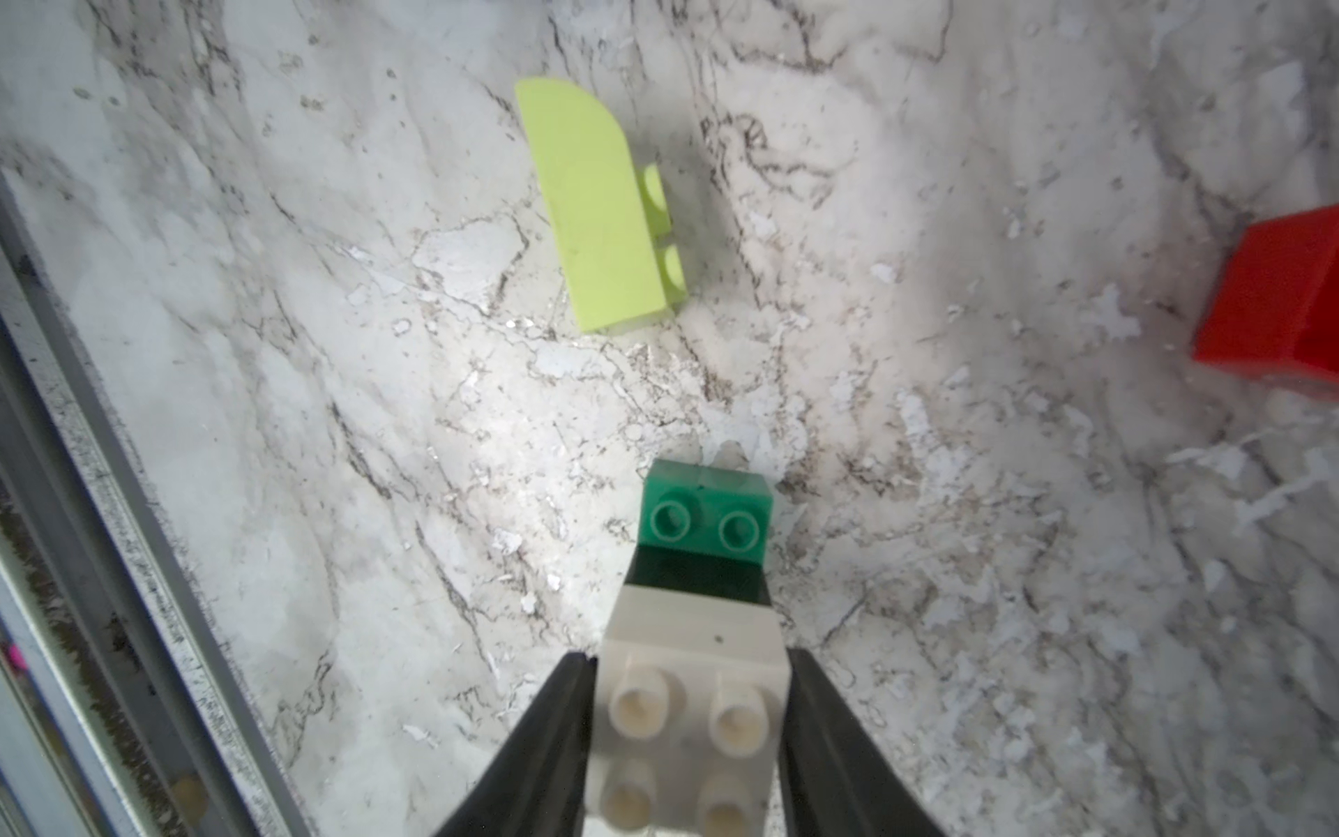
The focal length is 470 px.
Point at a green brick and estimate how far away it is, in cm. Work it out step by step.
Pixel: (704, 507)
Edge pixels: (642, 502), (768, 521)
Size in pixels = √((768 - 642)² + (521 - 502)²) = 127 px
Physical size ≈ 3.1 cm
Depth = focal length × physical size / size in pixels = 470 × 3.1 / 127 = 11.5 cm
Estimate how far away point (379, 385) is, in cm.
13.5
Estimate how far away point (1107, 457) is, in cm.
12.4
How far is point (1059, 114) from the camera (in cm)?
11.5
